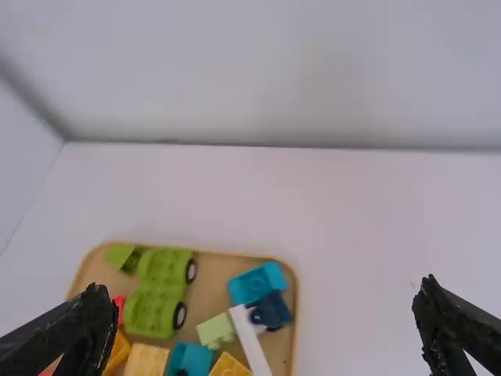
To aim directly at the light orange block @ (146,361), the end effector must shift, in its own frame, down.
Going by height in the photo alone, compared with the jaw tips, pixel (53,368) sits lower.
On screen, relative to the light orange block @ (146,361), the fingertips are higher.
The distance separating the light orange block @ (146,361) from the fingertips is 26.7 cm.
